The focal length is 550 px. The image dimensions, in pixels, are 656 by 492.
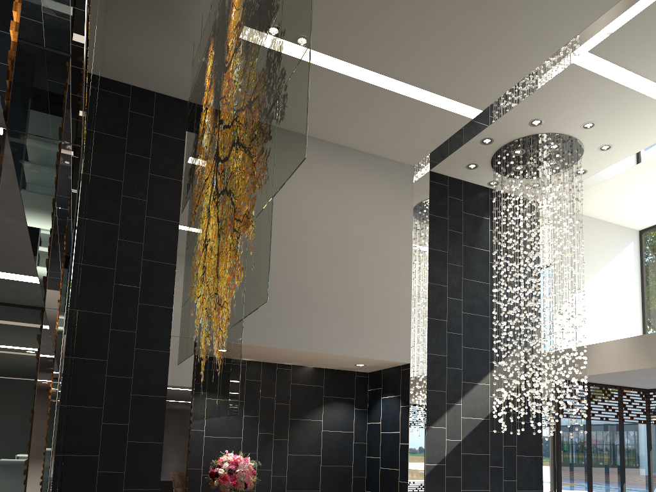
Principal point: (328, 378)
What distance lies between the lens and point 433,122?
7.52 m

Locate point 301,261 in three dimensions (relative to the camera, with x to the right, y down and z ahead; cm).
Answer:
(-37, -164, 771)

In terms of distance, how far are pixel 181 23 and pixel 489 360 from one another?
6248mm

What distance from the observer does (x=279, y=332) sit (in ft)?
24.5

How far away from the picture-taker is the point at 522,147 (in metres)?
8.04

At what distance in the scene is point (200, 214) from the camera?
16.0ft

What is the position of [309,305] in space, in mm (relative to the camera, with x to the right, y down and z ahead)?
(-263, -1013, 7687)

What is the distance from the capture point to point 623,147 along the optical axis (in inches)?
313

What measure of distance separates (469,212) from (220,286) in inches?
251

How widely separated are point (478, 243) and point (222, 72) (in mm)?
5683

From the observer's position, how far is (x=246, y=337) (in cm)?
726

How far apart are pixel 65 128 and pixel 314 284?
5483 millimetres

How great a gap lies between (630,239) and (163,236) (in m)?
8.83

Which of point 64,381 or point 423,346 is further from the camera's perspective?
point 423,346

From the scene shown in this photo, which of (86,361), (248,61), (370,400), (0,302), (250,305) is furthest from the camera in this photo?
(370,400)

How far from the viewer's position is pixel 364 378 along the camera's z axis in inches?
371

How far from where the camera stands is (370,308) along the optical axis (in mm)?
8099

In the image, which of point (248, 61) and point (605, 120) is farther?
point (605, 120)

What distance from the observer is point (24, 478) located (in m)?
2.27

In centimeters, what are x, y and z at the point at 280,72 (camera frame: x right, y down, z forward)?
(-25, -165, 297)

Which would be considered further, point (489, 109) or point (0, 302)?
point (489, 109)

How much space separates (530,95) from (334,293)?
3495 mm

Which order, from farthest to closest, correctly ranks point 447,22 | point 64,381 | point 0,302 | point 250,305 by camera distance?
point 447,22 → point 250,305 → point 64,381 → point 0,302
